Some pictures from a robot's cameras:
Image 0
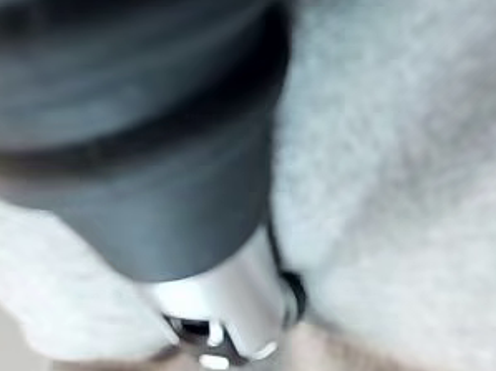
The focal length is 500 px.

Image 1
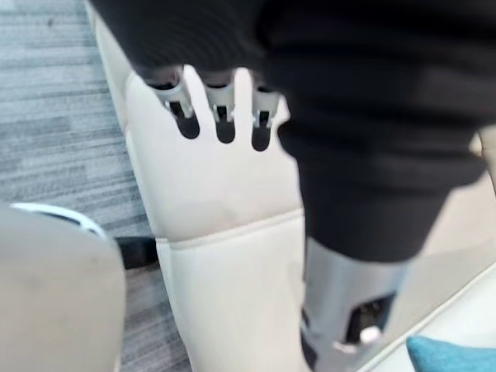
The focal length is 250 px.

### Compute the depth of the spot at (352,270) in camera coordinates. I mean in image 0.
The depth of the spot at (352,270) is 8.4 cm.

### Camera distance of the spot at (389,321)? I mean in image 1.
Measured from the camera, the spot at (389,321) is 27.3 cm away.

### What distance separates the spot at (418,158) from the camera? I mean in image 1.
The image puts the spot at (418,158) at a depth of 4.6 cm.

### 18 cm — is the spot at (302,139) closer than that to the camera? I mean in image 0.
yes

